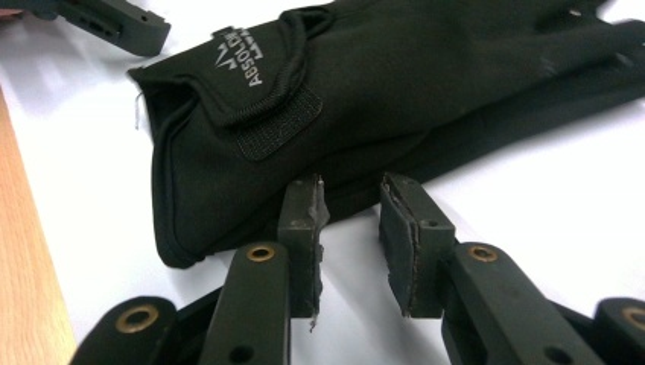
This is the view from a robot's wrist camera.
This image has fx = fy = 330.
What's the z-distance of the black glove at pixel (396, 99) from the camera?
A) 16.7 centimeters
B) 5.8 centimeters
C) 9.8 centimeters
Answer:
C
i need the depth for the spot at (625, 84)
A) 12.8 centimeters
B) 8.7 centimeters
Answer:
A
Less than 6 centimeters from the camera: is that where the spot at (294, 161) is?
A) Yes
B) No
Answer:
B
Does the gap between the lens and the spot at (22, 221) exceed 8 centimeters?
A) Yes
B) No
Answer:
A
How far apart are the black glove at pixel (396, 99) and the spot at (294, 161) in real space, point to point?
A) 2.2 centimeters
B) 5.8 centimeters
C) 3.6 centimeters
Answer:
C
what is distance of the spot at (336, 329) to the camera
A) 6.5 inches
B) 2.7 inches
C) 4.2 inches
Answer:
C
